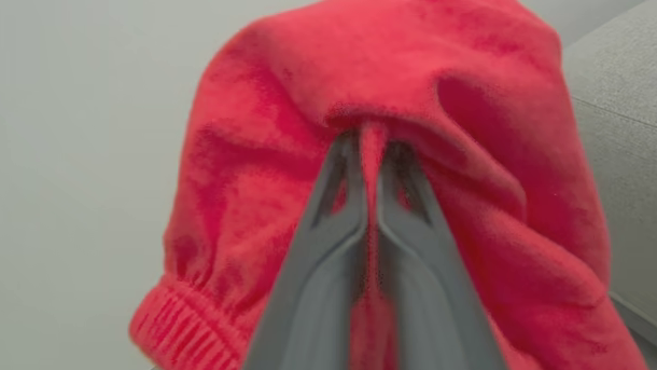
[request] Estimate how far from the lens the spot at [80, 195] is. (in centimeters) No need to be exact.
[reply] 62 centimeters
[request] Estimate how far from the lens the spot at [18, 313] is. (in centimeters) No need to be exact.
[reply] 64 centimeters
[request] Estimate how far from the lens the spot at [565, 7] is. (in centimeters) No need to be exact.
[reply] 94 centimeters
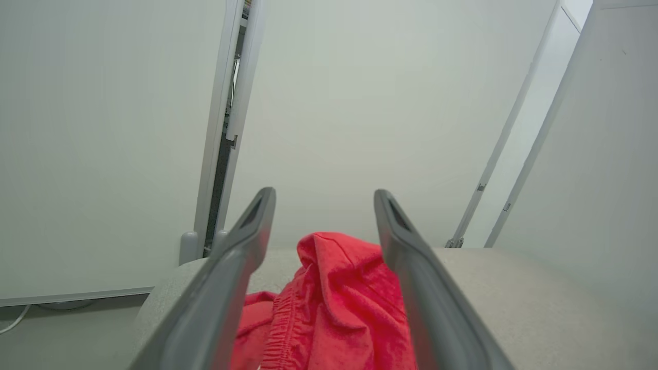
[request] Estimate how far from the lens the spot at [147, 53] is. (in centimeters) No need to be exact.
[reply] 46 centimeters
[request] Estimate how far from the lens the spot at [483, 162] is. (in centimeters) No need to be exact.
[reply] 111 centimeters
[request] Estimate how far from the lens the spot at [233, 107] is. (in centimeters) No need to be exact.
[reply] 57 centimeters
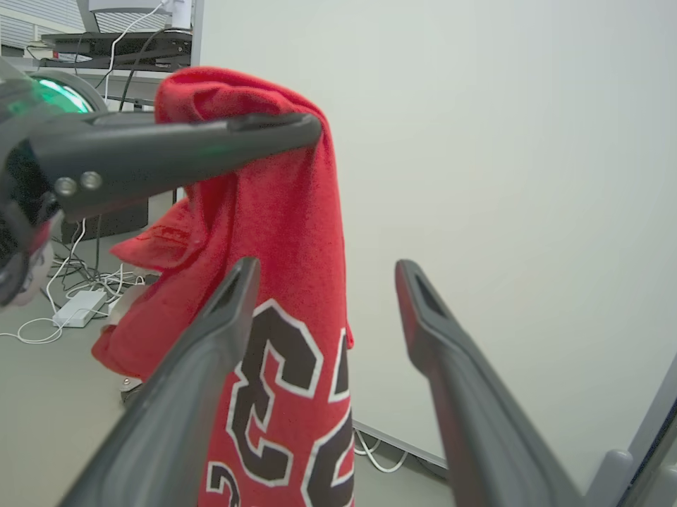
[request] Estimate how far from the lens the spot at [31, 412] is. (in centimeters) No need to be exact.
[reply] 73 centimeters
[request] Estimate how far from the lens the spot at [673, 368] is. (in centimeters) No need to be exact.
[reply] 52 centimeters
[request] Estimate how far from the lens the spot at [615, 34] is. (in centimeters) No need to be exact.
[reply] 46 centimeters
